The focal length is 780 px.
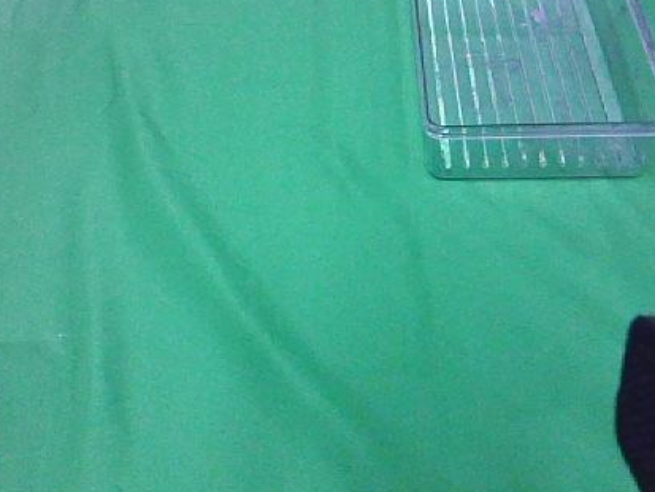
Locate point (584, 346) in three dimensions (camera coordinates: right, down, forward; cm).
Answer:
(12.5, 4.8, 39.4)

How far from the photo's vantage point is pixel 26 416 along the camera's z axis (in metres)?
0.378

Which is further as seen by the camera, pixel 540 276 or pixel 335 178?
pixel 335 178

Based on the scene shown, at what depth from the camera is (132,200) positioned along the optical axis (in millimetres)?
448

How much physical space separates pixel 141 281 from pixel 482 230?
18.6 cm

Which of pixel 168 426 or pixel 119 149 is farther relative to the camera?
pixel 119 149

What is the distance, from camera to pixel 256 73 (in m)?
0.507

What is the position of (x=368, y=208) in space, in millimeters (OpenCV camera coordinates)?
(23, -21, 442)

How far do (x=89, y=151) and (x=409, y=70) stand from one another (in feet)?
0.689

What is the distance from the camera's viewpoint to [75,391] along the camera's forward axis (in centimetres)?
38.4

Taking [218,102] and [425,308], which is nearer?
[425,308]

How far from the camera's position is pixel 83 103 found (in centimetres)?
49.4

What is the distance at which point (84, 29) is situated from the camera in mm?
536

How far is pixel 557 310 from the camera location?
405 millimetres

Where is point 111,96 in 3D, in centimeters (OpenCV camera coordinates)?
(-14.0, -9.7, 49.8)

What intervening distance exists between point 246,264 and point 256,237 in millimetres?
18

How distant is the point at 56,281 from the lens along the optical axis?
16.49 inches

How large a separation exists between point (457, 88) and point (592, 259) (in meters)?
0.142

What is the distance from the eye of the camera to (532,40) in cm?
51.8

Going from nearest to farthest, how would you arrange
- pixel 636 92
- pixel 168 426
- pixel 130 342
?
pixel 168 426, pixel 130 342, pixel 636 92

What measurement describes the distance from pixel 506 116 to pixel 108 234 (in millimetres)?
248

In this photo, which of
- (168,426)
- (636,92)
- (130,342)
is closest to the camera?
(168,426)

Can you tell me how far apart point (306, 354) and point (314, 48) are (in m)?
0.226
